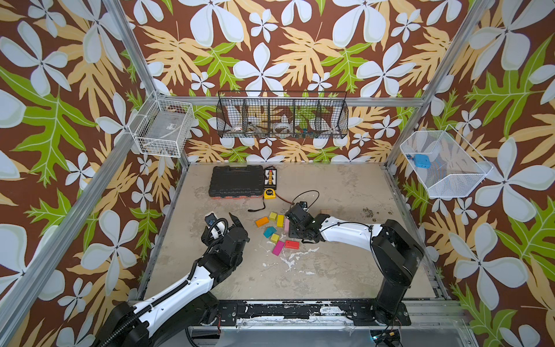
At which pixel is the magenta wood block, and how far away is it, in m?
(277, 249), 0.909 m
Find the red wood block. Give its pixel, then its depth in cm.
(293, 245), 92.2 cm
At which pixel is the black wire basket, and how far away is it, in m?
(253, 114), 0.992 m
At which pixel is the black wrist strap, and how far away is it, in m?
(250, 210), 1.033 m
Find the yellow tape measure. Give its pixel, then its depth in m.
(269, 193), 1.068 m
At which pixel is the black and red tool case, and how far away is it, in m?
(226, 182), 1.098 m
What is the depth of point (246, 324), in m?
0.739
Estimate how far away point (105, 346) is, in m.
0.382
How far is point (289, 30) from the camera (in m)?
0.747
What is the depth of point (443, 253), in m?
0.850
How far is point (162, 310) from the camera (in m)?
0.456
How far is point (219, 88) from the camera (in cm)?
91.8
